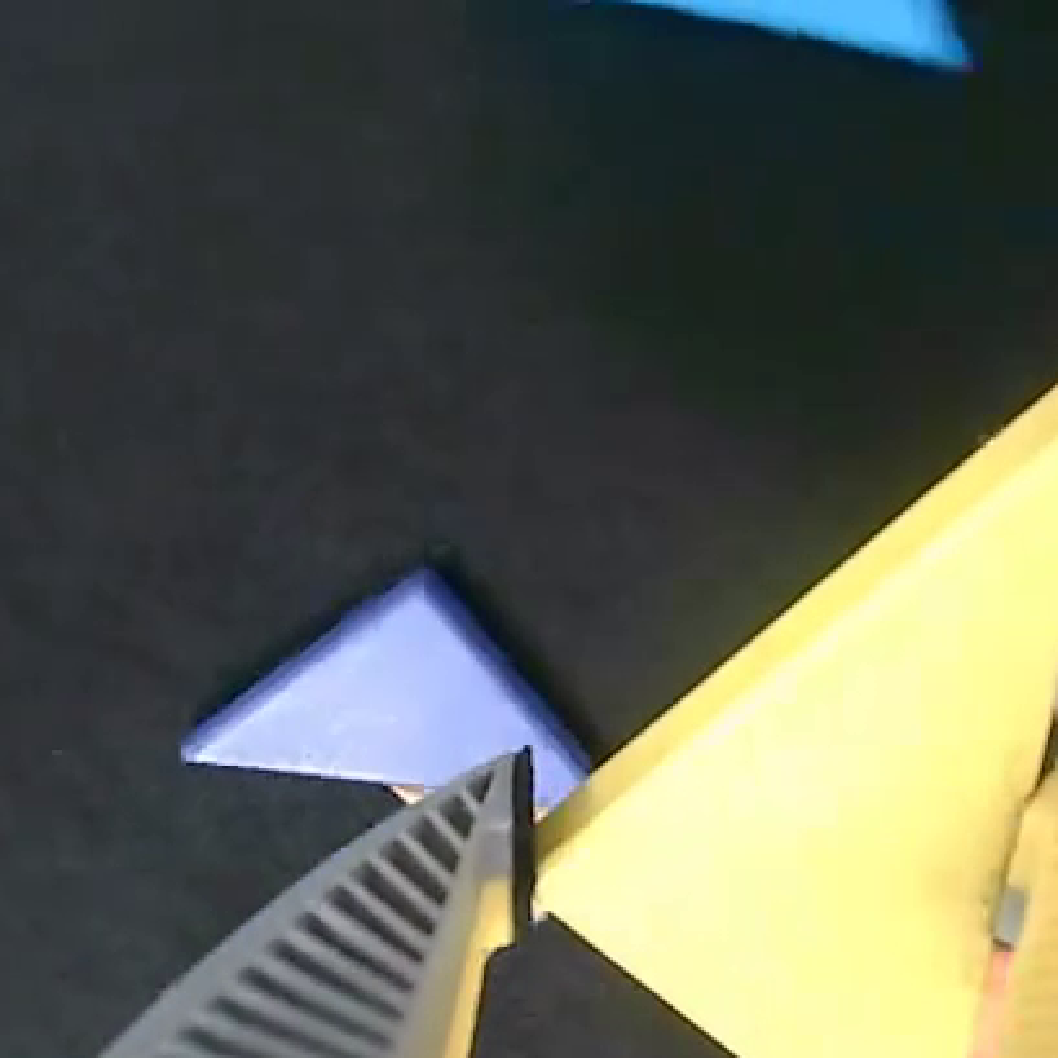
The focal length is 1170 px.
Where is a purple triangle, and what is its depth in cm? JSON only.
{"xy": [386, 694], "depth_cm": 16.8}
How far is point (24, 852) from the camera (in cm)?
19.0
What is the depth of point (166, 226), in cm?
14.6
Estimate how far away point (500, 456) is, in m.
0.161
